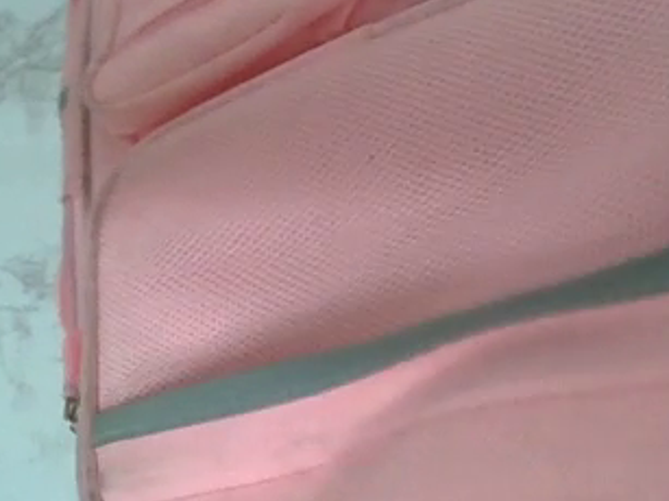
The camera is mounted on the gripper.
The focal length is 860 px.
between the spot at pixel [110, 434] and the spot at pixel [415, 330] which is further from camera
Measured from the camera, the farther of the spot at pixel [110, 434] and the spot at pixel [415, 330] is the spot at pixel [110, 434].

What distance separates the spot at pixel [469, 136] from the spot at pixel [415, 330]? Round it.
distance from the spot at pixel [469, 136] to the spot at pixel [415, 330] is roughly 5 cm

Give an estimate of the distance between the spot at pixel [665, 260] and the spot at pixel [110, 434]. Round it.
The 3D distance between the spot at pixel [665, 260] and the spot at pixel [110, 434] comes to 16 cm.

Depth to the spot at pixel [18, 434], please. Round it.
The spot at pixel [18, 434] sits 44 cm from the camera.

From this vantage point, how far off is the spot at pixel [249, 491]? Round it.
The range from the camera to the spot at pixel [249, 491] is 22 cm.

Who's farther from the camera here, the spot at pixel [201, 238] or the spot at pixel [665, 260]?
Ranking the spot at pixel [201, 238] and the spot at pixel [665, 260] by depth, the farther comes out as the spot at pixel [201, 238].

